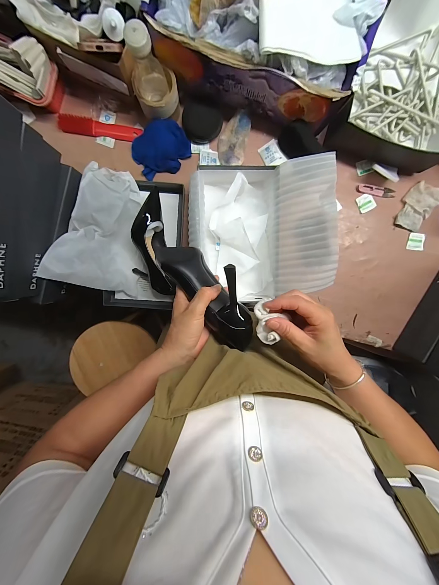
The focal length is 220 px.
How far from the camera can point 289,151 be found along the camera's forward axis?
53.1 cm

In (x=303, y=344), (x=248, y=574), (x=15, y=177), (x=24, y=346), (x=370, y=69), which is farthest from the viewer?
(x=24, y=346)

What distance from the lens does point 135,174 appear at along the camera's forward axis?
1.777 feet

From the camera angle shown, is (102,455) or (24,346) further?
(24,346)

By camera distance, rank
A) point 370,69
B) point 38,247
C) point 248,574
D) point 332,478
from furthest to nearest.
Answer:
1. point 370,69
2. point 38,247
3. point 332,478
4. point 248,574

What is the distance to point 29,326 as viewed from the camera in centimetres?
125.4

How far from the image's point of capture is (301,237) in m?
0.45

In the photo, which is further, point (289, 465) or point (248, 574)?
point (289, 465)

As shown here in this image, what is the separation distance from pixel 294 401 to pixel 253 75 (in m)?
0.56

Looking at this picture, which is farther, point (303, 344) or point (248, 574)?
point (303, 344)

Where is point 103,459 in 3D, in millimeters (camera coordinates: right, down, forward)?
(-106, 153, 202)

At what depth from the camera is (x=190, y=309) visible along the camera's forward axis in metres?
0.29

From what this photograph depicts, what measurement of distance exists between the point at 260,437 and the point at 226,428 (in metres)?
0.03

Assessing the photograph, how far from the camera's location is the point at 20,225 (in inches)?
15.27

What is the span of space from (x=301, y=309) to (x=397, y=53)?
2.214 feet

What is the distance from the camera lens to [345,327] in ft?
2.00

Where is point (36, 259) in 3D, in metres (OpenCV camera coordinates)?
(-0.372, -0.067, 0.448)

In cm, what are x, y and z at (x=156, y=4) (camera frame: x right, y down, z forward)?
(-11.0, -50.5, 38.7)

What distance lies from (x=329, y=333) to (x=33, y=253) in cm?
54.3

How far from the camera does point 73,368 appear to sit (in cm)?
68.9

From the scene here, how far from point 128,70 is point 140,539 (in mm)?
685

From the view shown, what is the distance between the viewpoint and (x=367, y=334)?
2.012 feet

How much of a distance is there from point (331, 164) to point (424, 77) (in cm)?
35.3
